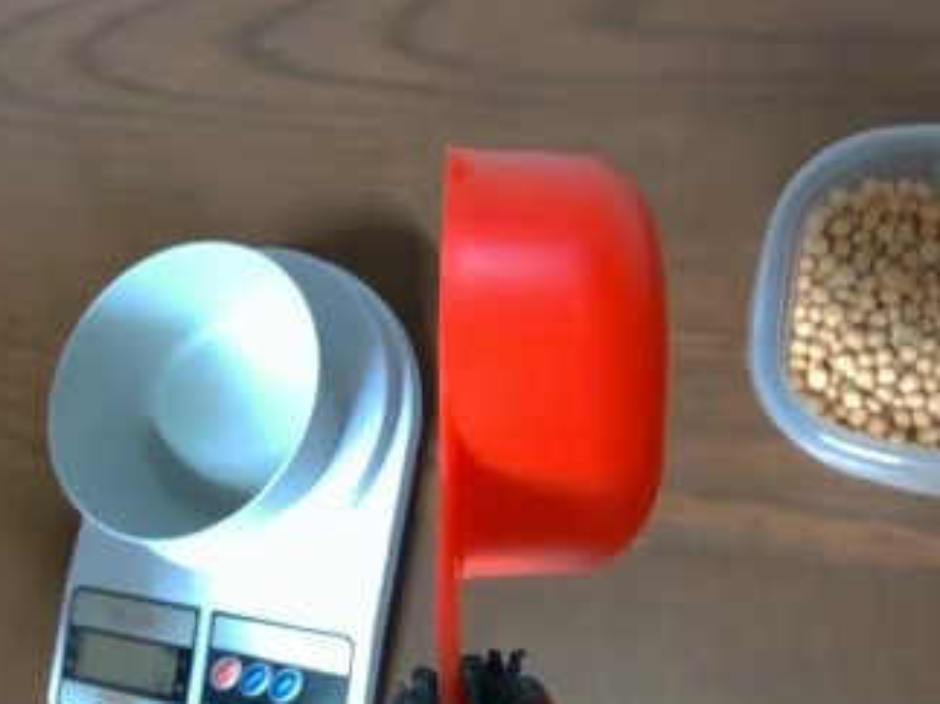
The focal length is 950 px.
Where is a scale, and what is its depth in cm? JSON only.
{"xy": [222, 626], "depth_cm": 39.5}
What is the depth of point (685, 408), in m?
0.377
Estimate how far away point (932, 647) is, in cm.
32.6
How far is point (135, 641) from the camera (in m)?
0.408
